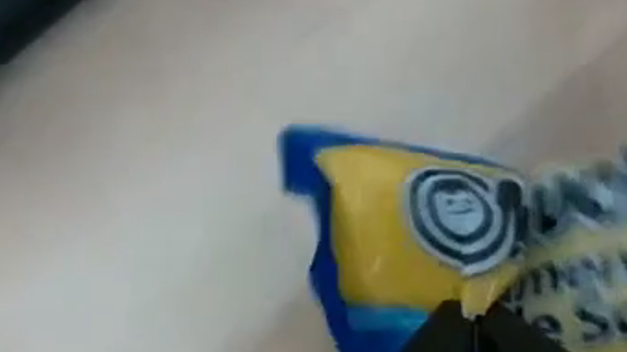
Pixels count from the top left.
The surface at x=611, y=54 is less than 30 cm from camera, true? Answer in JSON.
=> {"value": true}
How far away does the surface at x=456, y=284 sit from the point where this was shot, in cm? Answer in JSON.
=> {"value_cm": 11.2}
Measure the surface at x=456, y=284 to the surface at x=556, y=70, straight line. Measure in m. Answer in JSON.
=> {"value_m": 0.087}
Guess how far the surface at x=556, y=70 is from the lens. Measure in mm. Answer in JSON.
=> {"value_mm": 167}
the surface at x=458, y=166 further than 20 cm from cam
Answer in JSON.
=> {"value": false}
